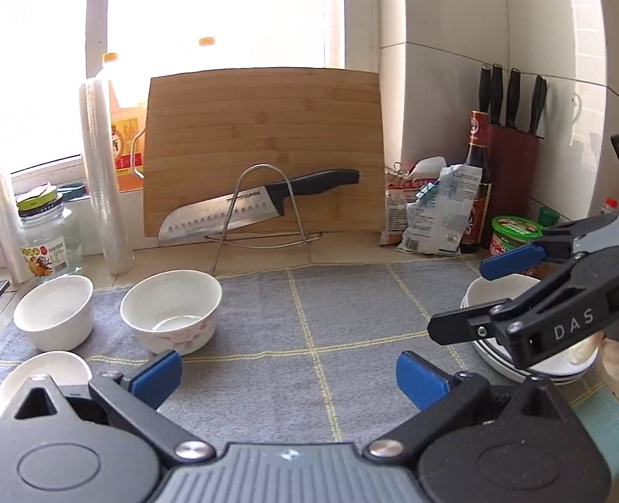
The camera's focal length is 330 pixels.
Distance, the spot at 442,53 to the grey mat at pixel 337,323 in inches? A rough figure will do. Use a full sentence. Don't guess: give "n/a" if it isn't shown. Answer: The distance of the spot at 442,53 from the grey mat at pixel 337,323 is about 20 inches.
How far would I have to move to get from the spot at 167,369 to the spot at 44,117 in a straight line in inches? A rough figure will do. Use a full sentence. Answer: The distance of the spot at 167,369 from the spot at 44,117 is about 29 inches.
